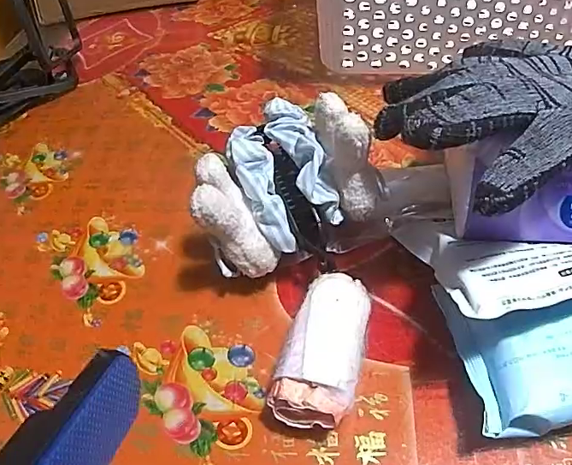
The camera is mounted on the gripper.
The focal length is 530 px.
What is the distance between the surface at 379,426 and the surface at 193,256, measured point to point?
(1) 15 cm
(2) 4 cm
(3) 8 cm
(4) 26 cm
-> (1) 15 cm
Tell me the distance from the viewpoint to the surface at 474,169.
(1) 23 cm
(2) 15 cm
-> (1) 23 cm
How far would I have to move to get from the surface at 494,168 to the surface at 441,55 in a straight line?
(1) 3 cm
(2) 6 cm
(3) 12 cm
(4) 22 cm
-> (4) 22 cm
Find the depth of the surface at 379,426.
(1) 10 cm
(2) 5 cm
(3) 23 cm
(4) 49 cm
-> (3) 23 cm
Verify: the surface at 226,408 has smaller depth from the camera than the surface at 494,168.
(1) No
(2) Yes
-> (1) No
am i right that the surface at 441,55 is further from camera than the surface at 445,270
(1) Yes
(2) No
-> (1) Yes
How far back from the lens is the surface at 193,256?
(1) 18 cm
(2) 52 cm
(3) 31 cm
(4) 87 cm
-> (3) 31 cm
